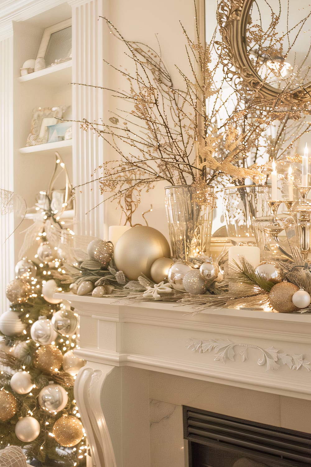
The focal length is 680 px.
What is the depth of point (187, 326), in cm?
224.2
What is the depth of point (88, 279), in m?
2.49
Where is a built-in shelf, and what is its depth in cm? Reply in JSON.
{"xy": [51, 75], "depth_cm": 344.7}
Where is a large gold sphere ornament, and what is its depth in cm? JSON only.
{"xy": [139, 250], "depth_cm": 237.1}
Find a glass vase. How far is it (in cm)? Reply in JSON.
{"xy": [189, 220], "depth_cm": 241.6}
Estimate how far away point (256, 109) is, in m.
2.44
